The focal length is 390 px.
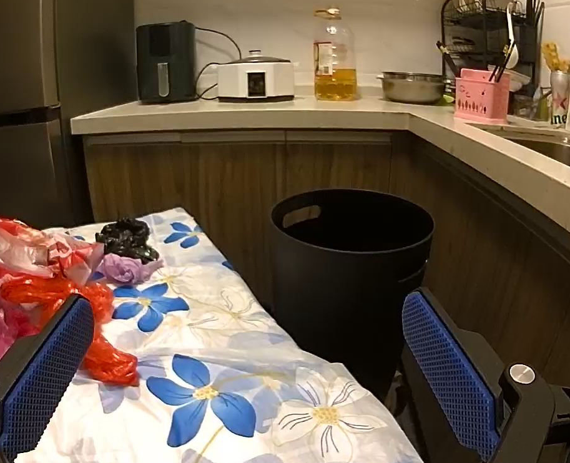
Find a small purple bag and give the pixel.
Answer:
[128,269]

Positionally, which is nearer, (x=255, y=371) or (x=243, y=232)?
(x=255, y=371)

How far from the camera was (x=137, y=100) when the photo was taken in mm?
1438

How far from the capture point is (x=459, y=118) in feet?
3.00

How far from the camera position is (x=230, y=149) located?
102.6 cm

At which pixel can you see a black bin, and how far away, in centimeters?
[349, 268], 41.4 centimeters

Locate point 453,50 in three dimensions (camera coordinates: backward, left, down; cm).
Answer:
(-134.6, -72.5, -72.9)

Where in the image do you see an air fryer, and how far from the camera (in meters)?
(166,62), 1.183 meters

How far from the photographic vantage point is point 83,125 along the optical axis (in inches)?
38.18

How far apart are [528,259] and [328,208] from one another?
1.084ft

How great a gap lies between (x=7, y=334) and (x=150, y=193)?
0.84 metres

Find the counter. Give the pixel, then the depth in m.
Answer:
(253, 112), 0.969 m

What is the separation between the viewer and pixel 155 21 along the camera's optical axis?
4.424 feet

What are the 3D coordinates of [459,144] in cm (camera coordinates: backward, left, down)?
(-64.9, -33.2, -15.4)

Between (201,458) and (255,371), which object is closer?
(201,458)

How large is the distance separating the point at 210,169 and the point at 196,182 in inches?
2.32

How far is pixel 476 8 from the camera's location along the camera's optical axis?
3.425 ft

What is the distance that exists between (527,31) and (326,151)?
864mm

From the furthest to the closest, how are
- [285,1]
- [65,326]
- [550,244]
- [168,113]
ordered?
[285,1]
[168,113]
[550,244]
[65,326]

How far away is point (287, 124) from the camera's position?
0.98m

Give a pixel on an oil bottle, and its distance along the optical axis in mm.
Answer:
(336, 55), 1224 mm

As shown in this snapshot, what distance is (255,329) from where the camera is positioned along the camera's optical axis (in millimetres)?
416
